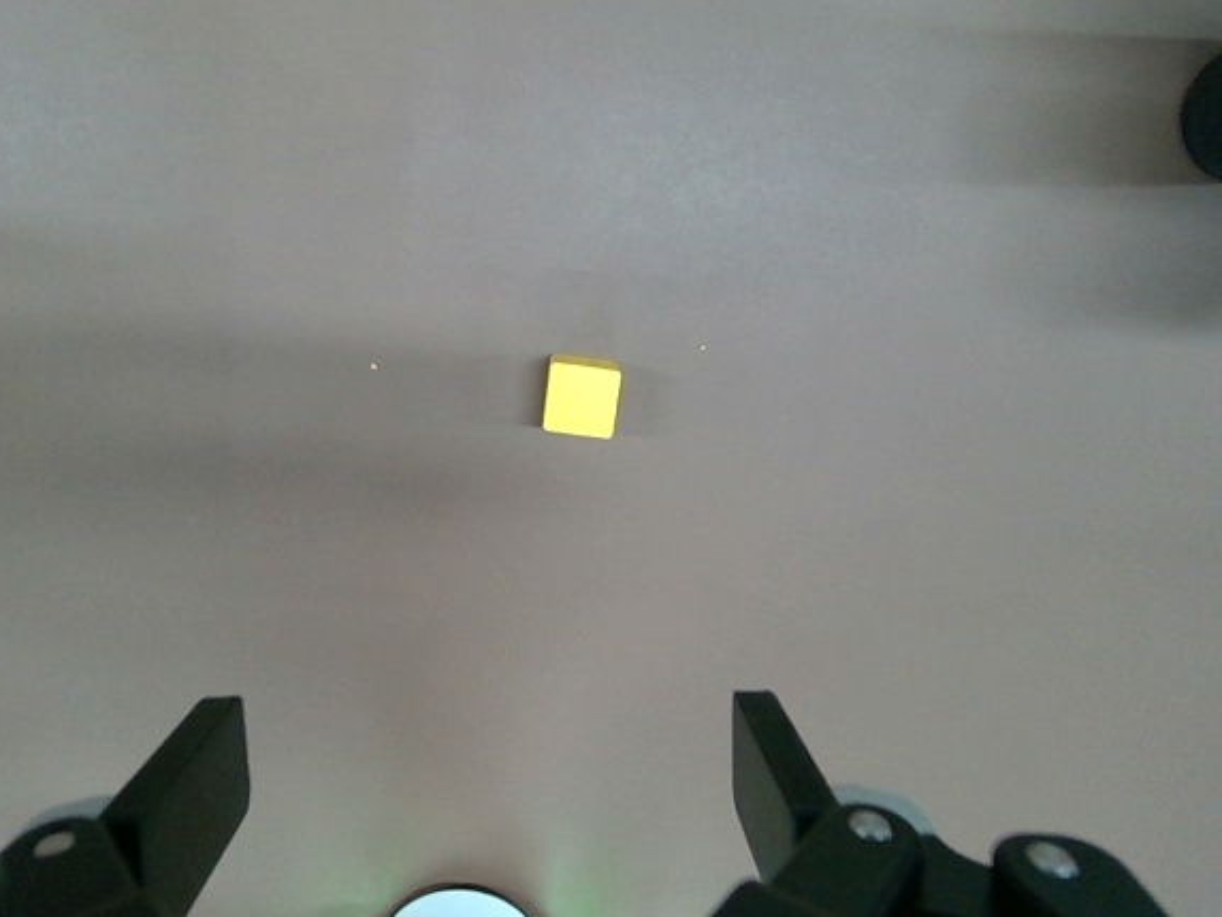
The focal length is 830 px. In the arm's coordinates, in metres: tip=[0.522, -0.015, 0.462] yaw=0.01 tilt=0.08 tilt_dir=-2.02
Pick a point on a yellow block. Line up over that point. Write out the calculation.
Yellow block: at (585, 384)
Spot straight below the gripper: (545, 375)
Error right in the image ≈ 0.029 m
Error up in the image ≈ 0.000 m
Image right, in the arm's axes = (cos(yaw), sin(yaw)) = (cos(0.01), sin(0.01)) = (1.000, 0.010)
Image up, in the arm's axes = (-sin(yaw), cos(yaw)) = (-0.010, 1.000)
Move = error right × image right + error up × image up = 0.029 × (1.000, 0.010) + 0.000 × (-0.010, 1.000) = (0.029, 0.000) m
Goal = tip + move = (0.522, -0.015) + (0.029, 0.000) = (0.551, -0.015) m
Length of the move = √(0.029² + 0.000²) = 0.029 m
Lined up to begin with (within 0.02 m)? 0.029 ≥ 0.02, so no
